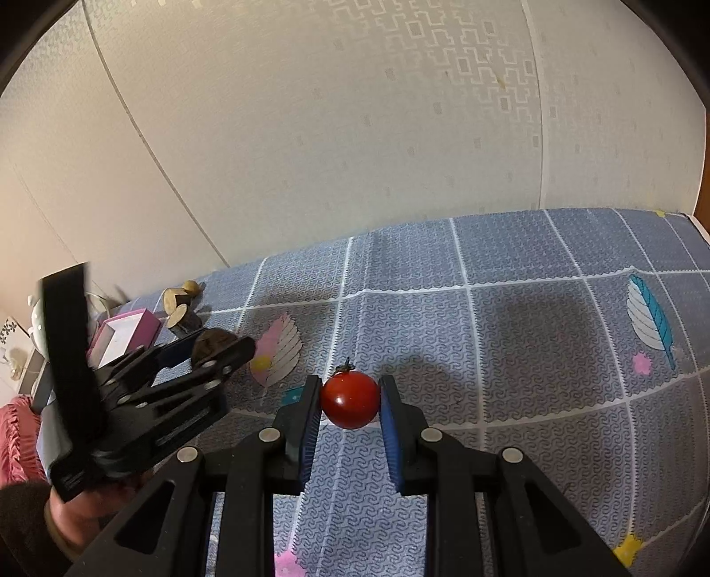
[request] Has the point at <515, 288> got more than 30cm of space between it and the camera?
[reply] no
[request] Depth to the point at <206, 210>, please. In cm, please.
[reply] 27.8cm
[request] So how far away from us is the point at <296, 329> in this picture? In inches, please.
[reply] 8.9in
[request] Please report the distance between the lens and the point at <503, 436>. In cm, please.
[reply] 12.4cm
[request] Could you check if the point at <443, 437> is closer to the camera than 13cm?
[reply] yes
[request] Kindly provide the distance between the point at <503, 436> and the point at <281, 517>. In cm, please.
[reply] 14.1cm
